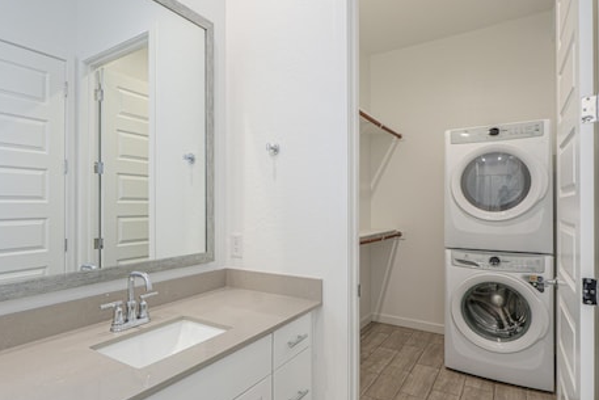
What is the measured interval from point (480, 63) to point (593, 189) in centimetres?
261

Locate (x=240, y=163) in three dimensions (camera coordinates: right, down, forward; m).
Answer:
(-0.31, -0.19, 1.79)

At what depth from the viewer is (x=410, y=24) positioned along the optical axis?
3.21m

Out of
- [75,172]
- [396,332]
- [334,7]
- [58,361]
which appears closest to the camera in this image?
[58,361]

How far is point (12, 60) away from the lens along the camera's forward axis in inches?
40.6

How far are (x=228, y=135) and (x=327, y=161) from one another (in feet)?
1.97

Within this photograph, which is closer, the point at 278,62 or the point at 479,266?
the point at 278,62

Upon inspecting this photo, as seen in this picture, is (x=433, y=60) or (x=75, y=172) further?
(x=433, y=60)

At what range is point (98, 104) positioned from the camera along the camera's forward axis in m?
1.30

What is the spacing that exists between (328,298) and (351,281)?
0.13m

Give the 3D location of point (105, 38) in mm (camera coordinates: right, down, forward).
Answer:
(-769, -637, 1320)

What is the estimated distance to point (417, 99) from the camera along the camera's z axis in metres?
3.61

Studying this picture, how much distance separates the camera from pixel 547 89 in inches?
122

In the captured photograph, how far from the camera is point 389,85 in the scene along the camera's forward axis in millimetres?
3755

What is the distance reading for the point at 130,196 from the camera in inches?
55.5

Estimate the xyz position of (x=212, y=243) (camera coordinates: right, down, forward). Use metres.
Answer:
(-0.44, 0.22, 1.73)

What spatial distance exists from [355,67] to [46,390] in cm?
155

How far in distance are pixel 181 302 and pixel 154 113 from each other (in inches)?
33.6

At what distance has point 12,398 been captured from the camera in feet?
2.39

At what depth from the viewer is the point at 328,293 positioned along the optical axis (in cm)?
155

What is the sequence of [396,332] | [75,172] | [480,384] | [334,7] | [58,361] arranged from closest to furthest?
[58,361] → [75,172] → [334,7] → [480,384] → [396,332]

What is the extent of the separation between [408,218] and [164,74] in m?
2.79

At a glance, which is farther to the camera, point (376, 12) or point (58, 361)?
point (376, 12)
